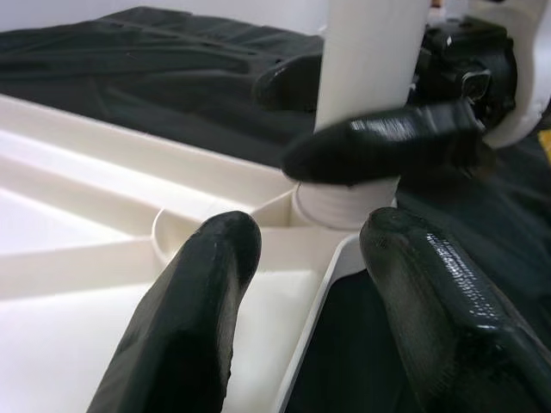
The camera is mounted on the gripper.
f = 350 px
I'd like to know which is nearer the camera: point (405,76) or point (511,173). point (405,76)
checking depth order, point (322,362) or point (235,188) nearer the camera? point (322,362)
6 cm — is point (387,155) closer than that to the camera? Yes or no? No
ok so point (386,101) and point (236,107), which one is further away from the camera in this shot point (236,107)
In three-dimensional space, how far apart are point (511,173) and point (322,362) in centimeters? 17.0
